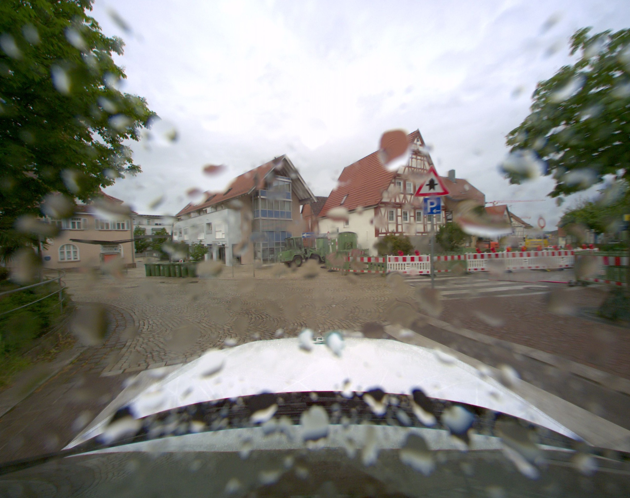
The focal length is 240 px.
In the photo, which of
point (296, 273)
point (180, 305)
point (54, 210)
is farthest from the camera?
point (296, 273)

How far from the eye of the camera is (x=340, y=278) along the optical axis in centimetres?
1310

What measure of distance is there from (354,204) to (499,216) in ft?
169

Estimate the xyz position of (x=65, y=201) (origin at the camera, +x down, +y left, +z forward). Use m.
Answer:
(-1.85, 10.32, 9.56)

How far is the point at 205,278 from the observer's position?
51.3 feet

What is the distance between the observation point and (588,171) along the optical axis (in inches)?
184

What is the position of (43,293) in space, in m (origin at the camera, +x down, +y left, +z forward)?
(0.87, 5.26, 4.50)

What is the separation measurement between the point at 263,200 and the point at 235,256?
11.2 m

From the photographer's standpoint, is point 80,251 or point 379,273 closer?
point 379,273

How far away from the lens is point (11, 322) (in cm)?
337

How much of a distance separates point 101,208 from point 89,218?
1.82 metres

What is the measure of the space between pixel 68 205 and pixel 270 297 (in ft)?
31.0

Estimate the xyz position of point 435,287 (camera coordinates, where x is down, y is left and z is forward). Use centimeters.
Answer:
(143, -427, 865)

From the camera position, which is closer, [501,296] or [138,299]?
[501,296]

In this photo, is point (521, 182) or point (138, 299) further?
point (138, 299)

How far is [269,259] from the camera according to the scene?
31718mm

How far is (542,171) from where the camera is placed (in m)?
5.41

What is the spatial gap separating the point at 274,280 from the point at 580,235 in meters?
49.2

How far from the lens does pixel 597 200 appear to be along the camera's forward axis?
24786mm

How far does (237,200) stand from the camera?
32.0 metres

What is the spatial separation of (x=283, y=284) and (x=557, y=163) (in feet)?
31.8

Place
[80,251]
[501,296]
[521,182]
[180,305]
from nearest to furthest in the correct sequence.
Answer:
[521,182] → [501,296] → [180,305] → [80,251]

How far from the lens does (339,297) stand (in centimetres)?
770
